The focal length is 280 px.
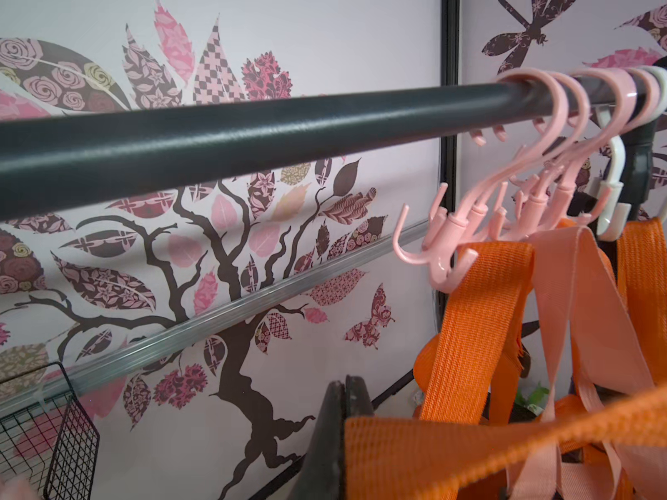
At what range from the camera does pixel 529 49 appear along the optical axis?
0.540m

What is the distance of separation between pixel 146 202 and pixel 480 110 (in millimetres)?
446

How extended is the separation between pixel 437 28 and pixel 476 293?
2.333ft

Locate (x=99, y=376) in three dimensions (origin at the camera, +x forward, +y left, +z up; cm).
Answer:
(41.4, 33.3, -16.8)

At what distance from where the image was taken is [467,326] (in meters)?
0.179

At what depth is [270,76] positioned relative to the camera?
453mm

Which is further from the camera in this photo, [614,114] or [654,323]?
[654,323]

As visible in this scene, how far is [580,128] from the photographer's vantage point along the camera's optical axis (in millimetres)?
135

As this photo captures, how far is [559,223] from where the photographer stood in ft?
0.728

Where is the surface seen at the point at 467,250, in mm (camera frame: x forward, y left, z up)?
(167, -81, 0)

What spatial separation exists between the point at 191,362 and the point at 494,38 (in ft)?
2.873

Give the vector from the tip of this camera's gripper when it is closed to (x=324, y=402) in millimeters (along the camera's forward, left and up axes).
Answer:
(-13, 5, 5)

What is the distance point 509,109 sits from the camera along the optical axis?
12.2 cm

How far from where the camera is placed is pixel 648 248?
0.792 ft

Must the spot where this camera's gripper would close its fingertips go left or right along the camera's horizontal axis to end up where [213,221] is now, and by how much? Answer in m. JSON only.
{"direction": "left", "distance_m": 0.203}

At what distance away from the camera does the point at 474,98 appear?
112 mm

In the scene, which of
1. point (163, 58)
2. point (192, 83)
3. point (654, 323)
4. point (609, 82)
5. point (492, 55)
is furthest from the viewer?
point (492, 55)

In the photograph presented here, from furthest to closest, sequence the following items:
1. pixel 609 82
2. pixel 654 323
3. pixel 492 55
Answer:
1. pixel 492 55
2. pixel 654 323
3. pixel 609 82

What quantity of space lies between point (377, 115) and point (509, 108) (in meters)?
0.073

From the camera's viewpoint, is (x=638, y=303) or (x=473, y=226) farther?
(x=638, y=303)

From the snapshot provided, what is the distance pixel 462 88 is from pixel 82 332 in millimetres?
542

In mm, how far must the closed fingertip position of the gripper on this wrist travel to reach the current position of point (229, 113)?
89

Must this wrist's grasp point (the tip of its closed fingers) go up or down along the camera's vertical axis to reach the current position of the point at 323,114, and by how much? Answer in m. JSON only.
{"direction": "up", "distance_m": 0.085}

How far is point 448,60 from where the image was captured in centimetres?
66.0

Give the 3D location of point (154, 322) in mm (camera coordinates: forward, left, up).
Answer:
(468, 291, -110)

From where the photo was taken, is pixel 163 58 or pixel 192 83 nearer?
pixel 163 58

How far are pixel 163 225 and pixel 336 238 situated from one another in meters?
0.334
